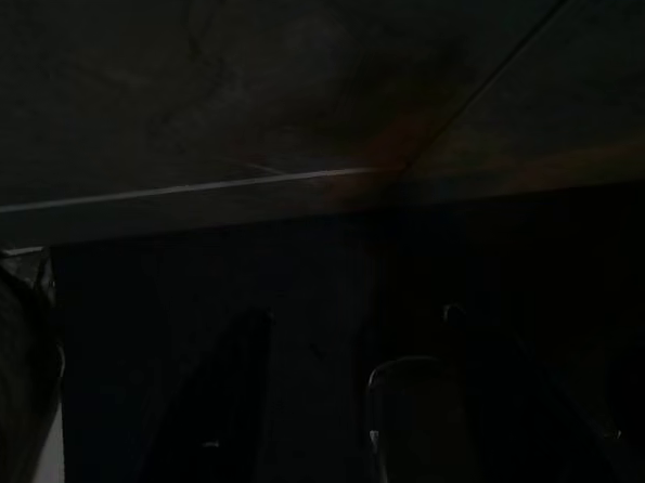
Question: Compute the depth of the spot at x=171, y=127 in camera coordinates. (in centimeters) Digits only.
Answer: 20.2

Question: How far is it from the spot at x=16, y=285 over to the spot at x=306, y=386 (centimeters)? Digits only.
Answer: 41.3

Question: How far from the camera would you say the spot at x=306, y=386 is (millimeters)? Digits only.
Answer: 627

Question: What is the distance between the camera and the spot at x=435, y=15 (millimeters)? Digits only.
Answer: 132

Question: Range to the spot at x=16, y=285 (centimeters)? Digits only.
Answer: 58.3

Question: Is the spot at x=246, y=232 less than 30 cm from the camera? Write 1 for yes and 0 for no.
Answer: 0

